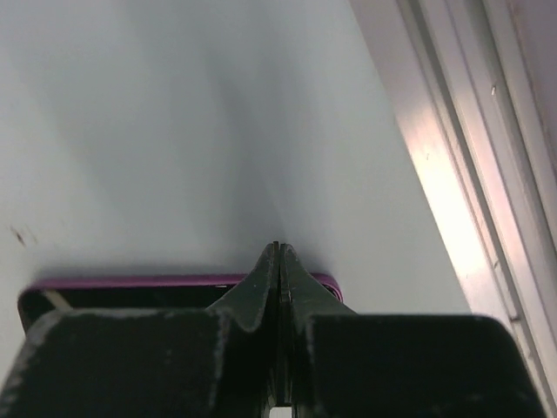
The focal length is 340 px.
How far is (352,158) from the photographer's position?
138 millimetres

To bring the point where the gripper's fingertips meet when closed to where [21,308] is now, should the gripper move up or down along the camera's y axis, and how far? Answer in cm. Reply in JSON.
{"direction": "down", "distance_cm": 2.8}

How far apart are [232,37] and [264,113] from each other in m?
0.03

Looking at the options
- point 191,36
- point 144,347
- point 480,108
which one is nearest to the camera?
point 144,347

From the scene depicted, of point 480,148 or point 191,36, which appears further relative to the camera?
point 480,148

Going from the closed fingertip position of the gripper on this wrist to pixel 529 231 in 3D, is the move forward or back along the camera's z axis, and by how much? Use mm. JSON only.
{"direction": "forward", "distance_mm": 23}

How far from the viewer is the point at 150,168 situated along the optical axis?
142mm

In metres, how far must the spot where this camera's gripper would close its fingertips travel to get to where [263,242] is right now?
0.008

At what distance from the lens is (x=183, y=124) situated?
136 mm

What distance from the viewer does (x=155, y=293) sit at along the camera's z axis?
153 millimetres

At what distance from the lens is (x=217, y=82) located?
131 millimetres

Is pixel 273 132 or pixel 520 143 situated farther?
pixel 520 143

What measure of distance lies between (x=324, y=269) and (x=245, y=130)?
69 mm

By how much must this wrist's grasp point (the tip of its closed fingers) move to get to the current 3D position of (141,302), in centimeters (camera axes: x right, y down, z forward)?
(-6.3, 2.5, 0.4)

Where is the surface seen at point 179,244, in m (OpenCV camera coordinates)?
(-0.046, 0.015, 0.151)

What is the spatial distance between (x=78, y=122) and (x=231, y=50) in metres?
0.07

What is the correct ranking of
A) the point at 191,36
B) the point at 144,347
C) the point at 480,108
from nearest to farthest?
the point at 144,347
the point at 191,36
the point at 480,108

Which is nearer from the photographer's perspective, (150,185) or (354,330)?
(354,330)

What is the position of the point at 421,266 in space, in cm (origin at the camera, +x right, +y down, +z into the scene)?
(6.2, 2.5, 15.1)

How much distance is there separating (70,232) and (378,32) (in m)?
0.15

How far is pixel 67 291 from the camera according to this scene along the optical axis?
153 millimetres

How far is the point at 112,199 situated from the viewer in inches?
5.74

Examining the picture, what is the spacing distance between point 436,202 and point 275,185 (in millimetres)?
75

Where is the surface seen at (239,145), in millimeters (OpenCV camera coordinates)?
(-17, -26, 138)

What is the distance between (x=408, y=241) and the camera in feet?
0.49

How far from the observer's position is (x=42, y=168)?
0.468ft

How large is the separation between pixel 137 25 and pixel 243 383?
13.1 cm
